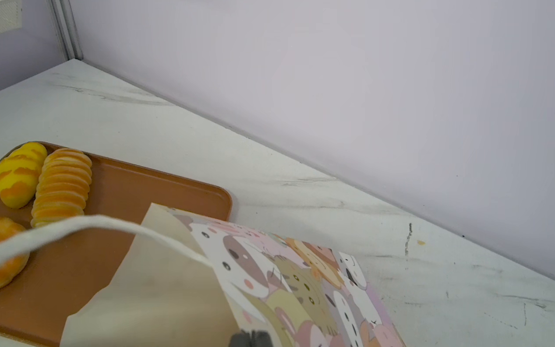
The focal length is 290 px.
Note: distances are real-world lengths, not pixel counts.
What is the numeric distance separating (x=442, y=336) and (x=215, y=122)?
53.8 cm

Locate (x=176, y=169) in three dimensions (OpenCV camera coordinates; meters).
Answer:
(-0.182, -0.007, 0.510)

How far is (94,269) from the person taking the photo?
0.360 meters

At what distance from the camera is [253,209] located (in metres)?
0.487

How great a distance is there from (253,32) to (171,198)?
30.1 cm

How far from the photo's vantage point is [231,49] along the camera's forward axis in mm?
549

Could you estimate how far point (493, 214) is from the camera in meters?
0.525

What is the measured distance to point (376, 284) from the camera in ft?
1.447

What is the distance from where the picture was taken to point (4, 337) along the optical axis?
0.957 ft

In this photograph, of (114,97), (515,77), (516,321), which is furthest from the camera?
(114,97)

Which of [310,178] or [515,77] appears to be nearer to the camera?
[515,77]

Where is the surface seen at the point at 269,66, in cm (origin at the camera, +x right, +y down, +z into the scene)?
(-1.7, -18.1, 53.7)

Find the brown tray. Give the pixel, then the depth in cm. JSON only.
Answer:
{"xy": [128, 193], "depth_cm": 45.1}

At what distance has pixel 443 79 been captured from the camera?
444 millimetres

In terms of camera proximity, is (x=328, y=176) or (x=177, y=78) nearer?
(x=328, y=176)

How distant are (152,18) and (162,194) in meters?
0.353

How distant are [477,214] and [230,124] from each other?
48.7cm

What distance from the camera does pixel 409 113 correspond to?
0.488 m

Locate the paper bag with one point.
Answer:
[346, 335]
